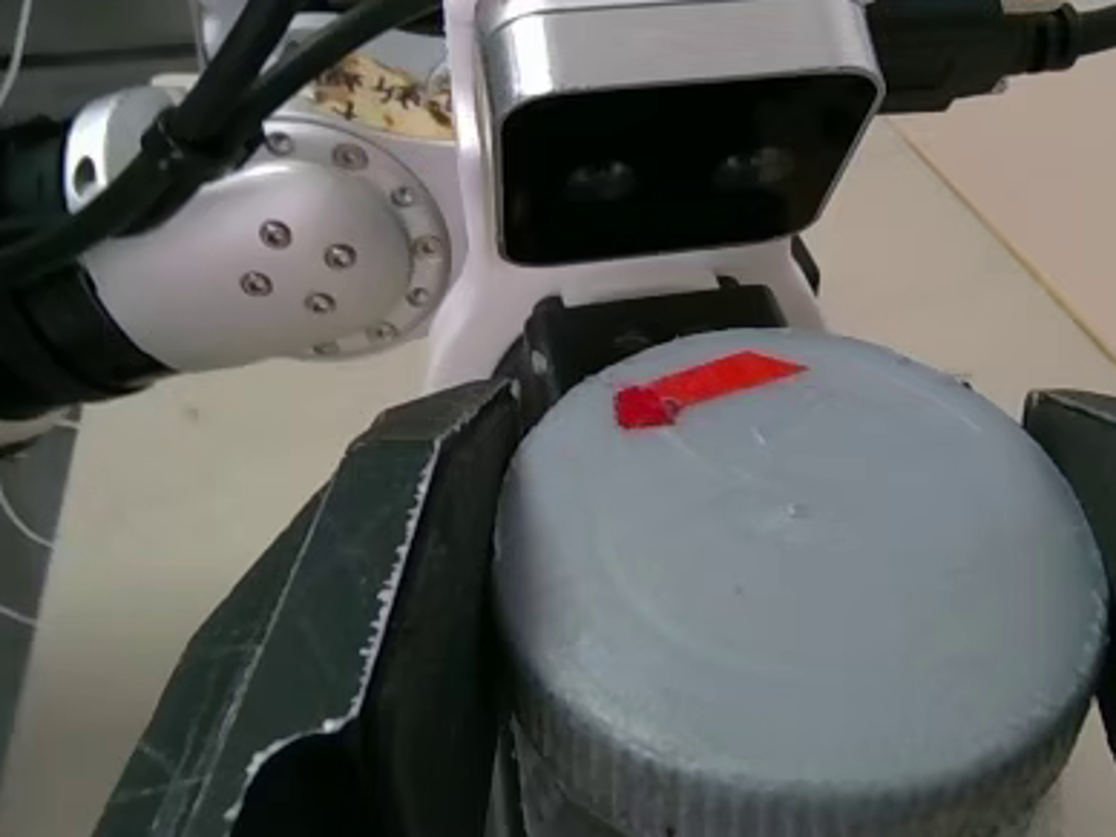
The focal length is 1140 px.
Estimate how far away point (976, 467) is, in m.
0.091
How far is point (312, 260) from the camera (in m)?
0.215
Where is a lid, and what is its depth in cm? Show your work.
Pixel: (792, 550)
Edges: (495, 573), (1090, 691)
Size in pixels = sqrt((1090 - 495)**2 + (691 - 573)**2) = 607 px
Physical size ~ 4.2 cm
Distance = focal length * physical size / size in pixels = 1140 * 4.2 / 607 = 7.9 cm
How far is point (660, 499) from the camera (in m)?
0.088
